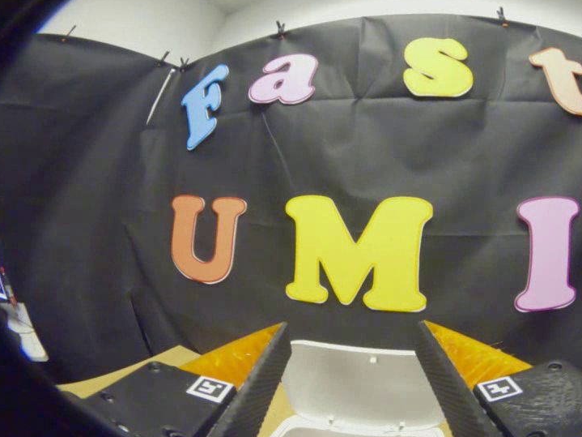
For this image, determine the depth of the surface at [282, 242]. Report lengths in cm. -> 67.5 cm.
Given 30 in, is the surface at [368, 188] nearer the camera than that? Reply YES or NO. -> YES.
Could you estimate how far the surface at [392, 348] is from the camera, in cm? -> 52.8 cm.
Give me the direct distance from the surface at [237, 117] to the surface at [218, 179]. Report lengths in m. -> 0.236 m.
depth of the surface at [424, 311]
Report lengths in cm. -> 50.1 cm.
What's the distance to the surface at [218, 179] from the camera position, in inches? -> 31.2 in.
